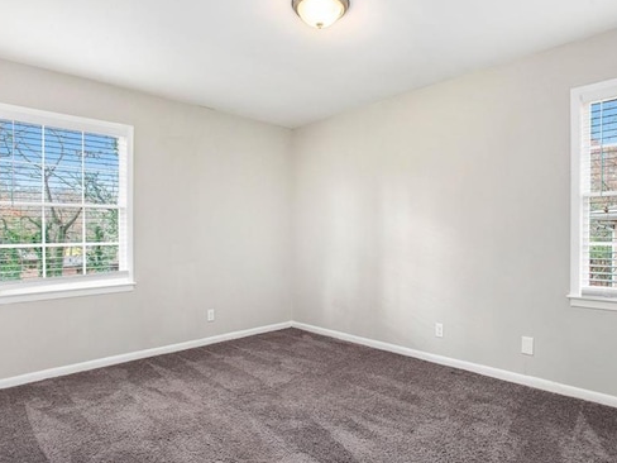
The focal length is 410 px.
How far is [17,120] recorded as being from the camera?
3.49m

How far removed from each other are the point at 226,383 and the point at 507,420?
6.88ft

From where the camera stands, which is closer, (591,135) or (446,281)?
(591,135)

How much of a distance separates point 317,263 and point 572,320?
2.80 meters

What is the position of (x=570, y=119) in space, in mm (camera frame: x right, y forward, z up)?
(1926, 2960, 819)

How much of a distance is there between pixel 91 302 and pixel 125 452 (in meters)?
1.82

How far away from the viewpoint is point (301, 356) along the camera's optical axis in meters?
4.07

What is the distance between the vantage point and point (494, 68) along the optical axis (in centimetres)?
339

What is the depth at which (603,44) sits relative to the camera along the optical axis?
2826 millimetres

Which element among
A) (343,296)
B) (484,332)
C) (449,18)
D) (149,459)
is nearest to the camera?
(149,459)

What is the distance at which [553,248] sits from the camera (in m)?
3.04

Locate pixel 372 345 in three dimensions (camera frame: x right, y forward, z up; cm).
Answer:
(68, 435, -122)

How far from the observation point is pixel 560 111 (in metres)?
3.01

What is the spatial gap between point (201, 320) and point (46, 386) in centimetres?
151

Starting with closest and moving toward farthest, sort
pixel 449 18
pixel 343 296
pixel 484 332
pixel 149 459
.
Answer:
pixel 149 459 < pixel 449 18 < pixel 484 332 < pixel 343 296

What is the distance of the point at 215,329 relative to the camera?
4642 mm

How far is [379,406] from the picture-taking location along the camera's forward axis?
2.85 m

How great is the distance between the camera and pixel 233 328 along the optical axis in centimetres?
480

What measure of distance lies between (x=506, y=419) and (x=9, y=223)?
3.99 meters

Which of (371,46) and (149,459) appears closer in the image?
(149,459)

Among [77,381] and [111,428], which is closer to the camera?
[111,428]

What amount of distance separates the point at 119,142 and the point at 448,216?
10.3ft

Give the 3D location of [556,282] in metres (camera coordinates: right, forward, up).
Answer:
(1.87, 3.01, -0.39)
